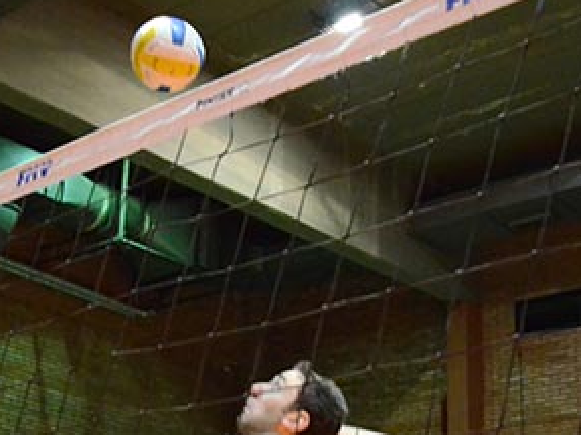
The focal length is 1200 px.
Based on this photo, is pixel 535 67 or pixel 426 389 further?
pixel 426 389

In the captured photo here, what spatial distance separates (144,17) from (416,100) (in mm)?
2334

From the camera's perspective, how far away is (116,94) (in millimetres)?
9325

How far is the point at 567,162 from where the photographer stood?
10.9 m

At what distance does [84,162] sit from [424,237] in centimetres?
797

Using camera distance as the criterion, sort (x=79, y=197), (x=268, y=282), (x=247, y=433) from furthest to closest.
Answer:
(x=268, y=282)
(x=79, y=197)
(x=247, y=433)

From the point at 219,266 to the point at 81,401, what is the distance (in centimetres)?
206

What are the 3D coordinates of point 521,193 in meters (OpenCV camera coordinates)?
(2.11, -0.22, 11.13)

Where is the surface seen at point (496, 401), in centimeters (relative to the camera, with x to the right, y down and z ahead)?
(209, 187, 1217)

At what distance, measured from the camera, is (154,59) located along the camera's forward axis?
241 inches

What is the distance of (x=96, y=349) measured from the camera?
12860 millimetres

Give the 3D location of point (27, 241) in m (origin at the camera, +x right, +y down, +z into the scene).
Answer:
(-2.69, 0.25, 12.23)

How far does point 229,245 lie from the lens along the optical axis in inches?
509

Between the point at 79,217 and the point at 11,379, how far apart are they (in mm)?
1982

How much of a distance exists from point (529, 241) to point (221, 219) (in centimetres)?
320

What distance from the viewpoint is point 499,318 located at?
1245cm

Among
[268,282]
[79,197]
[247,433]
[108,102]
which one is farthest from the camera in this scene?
[268,282]

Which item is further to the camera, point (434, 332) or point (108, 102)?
point (434, 332)

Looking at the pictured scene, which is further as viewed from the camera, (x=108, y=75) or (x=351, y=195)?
(x=351, y=195)

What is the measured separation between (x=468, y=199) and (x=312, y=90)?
2022 millimetres

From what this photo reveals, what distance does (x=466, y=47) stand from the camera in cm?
905

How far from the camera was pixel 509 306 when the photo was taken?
1237 centimetres

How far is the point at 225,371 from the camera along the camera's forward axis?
14.1 m
